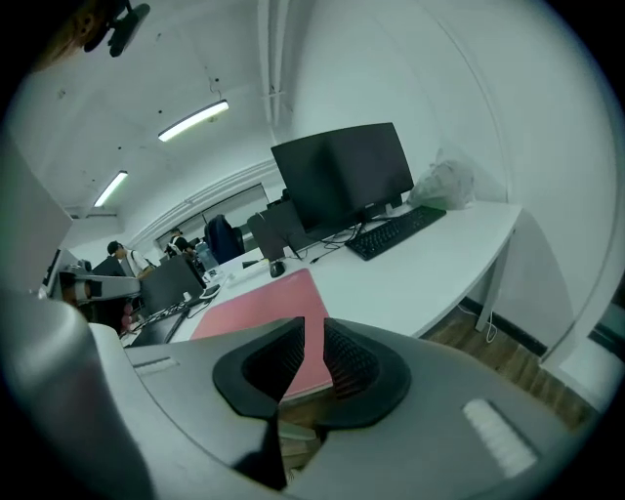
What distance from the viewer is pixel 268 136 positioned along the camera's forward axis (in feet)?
8.823

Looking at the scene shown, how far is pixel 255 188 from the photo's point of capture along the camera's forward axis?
343.1cm

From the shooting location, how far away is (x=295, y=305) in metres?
0.360

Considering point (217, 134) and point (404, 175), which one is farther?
point (217, 134)

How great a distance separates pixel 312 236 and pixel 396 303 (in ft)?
1.655

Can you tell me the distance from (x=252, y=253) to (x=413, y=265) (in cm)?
110.2

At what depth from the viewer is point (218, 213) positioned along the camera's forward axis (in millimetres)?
3374

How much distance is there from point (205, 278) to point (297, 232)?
2.309 feet

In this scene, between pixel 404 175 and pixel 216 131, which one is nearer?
pixel 404 175

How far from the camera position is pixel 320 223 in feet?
1.885

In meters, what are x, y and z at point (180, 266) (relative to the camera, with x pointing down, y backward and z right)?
(0.103, -0.589, -0.691)

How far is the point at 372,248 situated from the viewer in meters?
0.438

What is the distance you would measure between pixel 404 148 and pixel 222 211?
3.989 meters

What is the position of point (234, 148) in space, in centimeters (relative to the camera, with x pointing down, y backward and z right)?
(-212.4, -263.1, -176.4)

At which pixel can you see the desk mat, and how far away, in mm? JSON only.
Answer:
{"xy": [265, 307], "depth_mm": 395}

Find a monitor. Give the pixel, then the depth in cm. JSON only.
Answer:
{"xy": [342, 170], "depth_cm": 54.8}

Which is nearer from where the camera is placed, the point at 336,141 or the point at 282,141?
the point at 336,141

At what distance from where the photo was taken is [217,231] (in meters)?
1.369

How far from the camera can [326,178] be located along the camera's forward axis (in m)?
0.541
